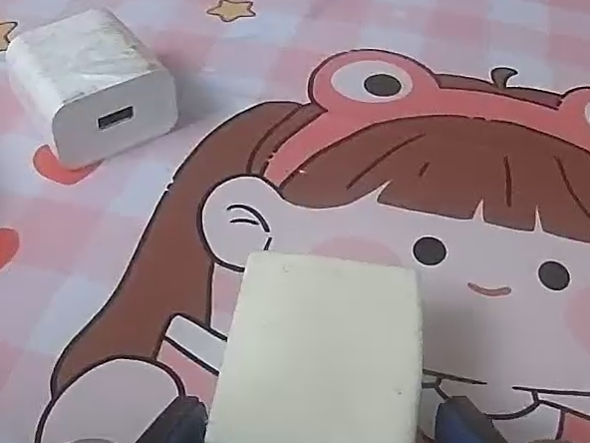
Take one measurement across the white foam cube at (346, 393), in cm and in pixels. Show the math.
Actual size ≈ 3.6 cm
Opposite edges: (218, 376), (417, 403)
Size in the image = √((417 − 218)² + (403 − 376)²) = 201 px
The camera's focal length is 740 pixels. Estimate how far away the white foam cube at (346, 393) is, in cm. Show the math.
Distance from the camera = focal length × actual size ÷ size in the image = 740 × 3.6 ÷ 201 = 13.3 cm
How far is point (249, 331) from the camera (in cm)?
14.0
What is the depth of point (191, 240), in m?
0.211
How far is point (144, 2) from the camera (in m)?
0.309
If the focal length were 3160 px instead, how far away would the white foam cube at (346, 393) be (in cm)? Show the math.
Distance from the camera = focal length × actual size ÷ size in the image = 3160 × 3.6 ÷ 201 = 56.6 cm
